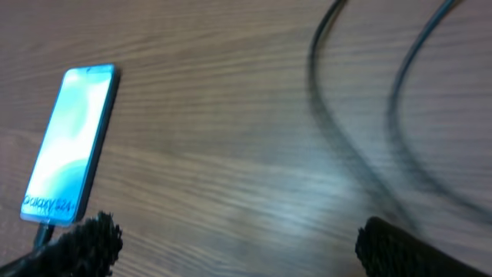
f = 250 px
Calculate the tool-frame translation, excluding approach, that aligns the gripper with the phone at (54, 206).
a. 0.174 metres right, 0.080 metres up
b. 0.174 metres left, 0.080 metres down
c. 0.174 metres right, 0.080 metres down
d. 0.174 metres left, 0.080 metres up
b.
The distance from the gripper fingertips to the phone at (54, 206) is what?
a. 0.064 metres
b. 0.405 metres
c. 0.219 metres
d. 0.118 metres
c.
